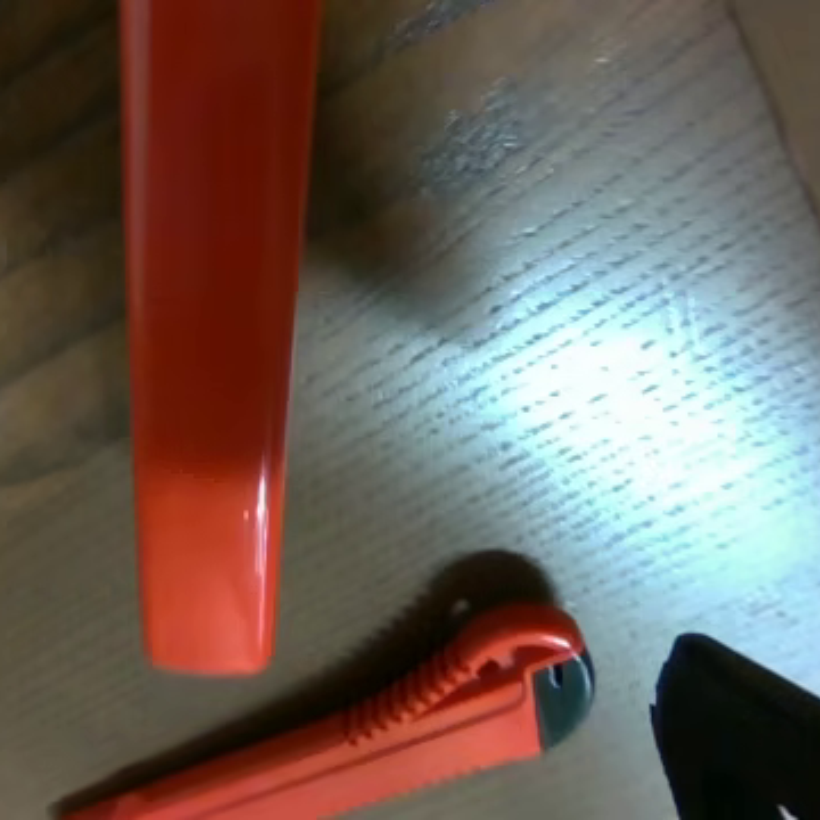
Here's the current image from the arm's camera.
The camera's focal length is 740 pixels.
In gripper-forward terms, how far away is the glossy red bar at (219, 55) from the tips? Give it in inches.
0.6 inches
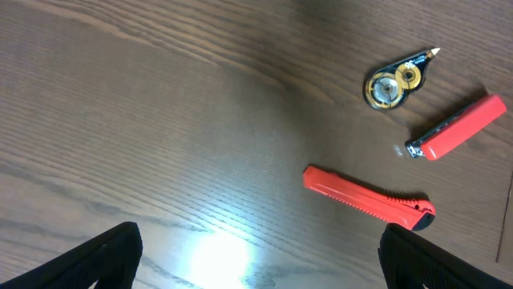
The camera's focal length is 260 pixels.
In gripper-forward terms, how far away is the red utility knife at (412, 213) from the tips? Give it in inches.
5.9 inches
